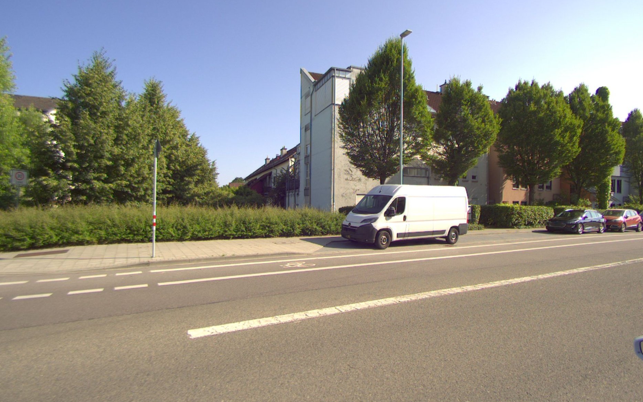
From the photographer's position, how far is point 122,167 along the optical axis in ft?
54.3

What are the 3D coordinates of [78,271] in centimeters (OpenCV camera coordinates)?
(-568, 159, 790)

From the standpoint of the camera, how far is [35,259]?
9.27 m

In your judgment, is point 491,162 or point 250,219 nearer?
point 250,219

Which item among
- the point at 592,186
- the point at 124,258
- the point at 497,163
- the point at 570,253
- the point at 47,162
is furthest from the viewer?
the point at 592,186

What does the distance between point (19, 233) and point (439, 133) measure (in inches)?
808

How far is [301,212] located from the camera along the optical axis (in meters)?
16.2

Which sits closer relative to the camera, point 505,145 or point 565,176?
point 505,145

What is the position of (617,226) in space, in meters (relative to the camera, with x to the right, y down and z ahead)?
(20.40, 1.70, 23.33)

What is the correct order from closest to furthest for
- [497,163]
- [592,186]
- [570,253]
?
[570,253] < [497,163] < [592,186]

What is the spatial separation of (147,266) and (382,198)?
9.71 m

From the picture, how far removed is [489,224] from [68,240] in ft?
79.4

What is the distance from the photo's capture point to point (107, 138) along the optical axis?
1500 centimetres

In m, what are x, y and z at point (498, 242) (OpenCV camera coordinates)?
(7.57, 1.69, 14.44)

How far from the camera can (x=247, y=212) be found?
14.7m

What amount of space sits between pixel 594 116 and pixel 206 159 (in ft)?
150

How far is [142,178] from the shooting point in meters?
17.4

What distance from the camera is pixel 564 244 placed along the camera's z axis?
43.6 feet

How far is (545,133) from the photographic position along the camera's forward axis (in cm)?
2403

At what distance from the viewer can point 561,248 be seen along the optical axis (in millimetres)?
11718

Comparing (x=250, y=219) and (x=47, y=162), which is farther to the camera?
(x=47, y=162)

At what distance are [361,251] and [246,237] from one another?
5.12 m

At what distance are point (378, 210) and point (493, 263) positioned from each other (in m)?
5.01
